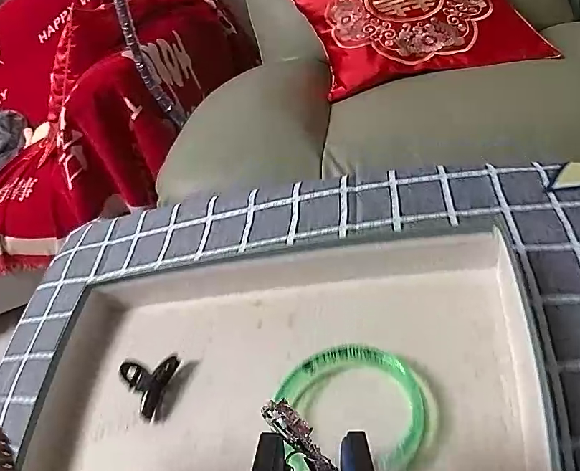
Which of the surface at (14, 337) and the surface at (538, 388) is the camera farther from?
That would be the surface at (14, 337).
Guess how far the surface at (535, 444) is from the lens.
About 6.0 inches.
Give me the range from the camera to the surface at (522, 132).
About 19.5 inches from the camera.
which is deeper the surface at (267, 232) or the surface at (152, 371)
That's the surface at (267, 232).
Along the viewing direction, how far away is the surface at (48, 303)?
About 14.6 inches from the camera.
